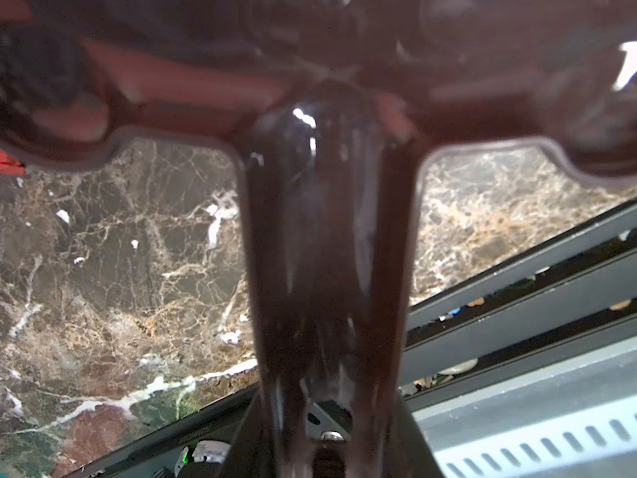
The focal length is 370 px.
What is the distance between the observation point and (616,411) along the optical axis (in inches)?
7.01

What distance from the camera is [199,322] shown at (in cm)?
20.5

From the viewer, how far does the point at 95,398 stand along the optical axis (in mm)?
270

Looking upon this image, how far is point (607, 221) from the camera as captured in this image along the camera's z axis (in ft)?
0.43

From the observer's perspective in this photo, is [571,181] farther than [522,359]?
No

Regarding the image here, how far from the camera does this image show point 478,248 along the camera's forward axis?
14.9cm

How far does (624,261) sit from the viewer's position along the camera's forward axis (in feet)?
0.46

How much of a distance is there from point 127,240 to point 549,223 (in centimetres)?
18.6

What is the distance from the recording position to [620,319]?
0.507 ft

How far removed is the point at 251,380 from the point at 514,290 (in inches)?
5.93

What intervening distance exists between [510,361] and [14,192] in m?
0.25

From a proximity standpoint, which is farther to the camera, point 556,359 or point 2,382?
point 2,382

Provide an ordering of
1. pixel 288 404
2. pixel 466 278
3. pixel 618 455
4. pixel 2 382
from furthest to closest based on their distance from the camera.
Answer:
pixel 2 382, pixel 618 455, pixel 466 278, pixel 288 404

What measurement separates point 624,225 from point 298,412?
0.13 metres

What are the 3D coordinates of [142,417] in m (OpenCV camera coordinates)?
(-0.121, 0.114, 0.271)

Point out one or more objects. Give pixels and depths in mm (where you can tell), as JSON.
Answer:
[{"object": "black frame rail", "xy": [608, 280], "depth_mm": 145}, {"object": "glossy dark-brown dustpan", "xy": [325, 24]}]

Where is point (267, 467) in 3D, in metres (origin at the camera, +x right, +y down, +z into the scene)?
(-0.009, 0.038, 0.070)

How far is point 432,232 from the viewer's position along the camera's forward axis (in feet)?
0.49
